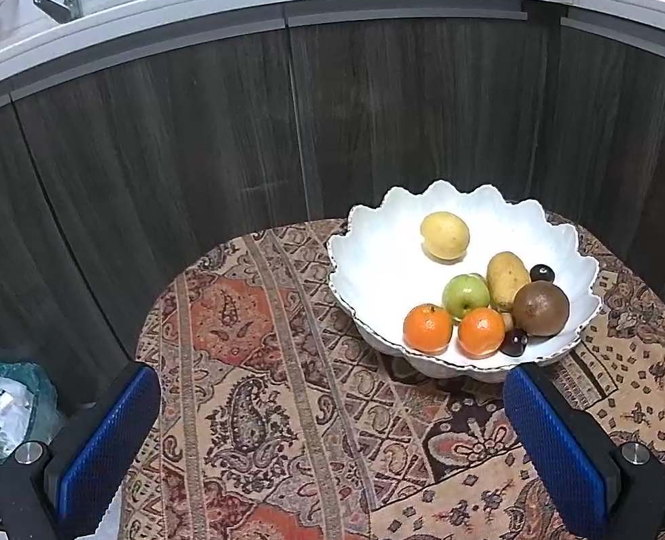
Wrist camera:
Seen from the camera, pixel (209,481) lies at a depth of 30 cm.
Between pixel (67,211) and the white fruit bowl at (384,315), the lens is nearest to the white fruit bowl at (384,315).
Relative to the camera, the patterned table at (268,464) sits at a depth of 31 cm.
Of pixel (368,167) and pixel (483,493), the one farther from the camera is pixel (368,167).
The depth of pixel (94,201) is 54 cm.
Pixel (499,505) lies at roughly 27 cm from the camera.
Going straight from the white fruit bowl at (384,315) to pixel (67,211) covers 49 cm.
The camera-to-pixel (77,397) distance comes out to 78 cm.
